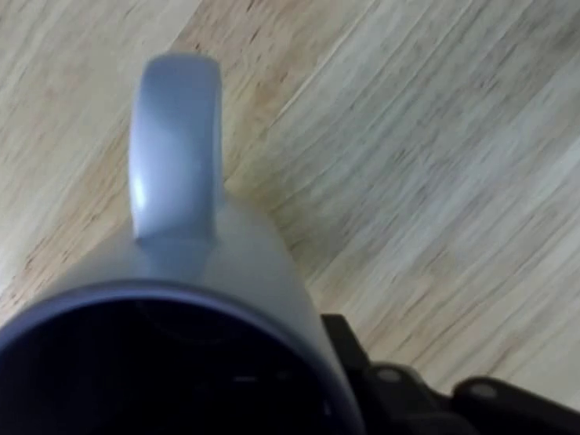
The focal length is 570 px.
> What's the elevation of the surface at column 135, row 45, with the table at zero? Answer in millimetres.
0
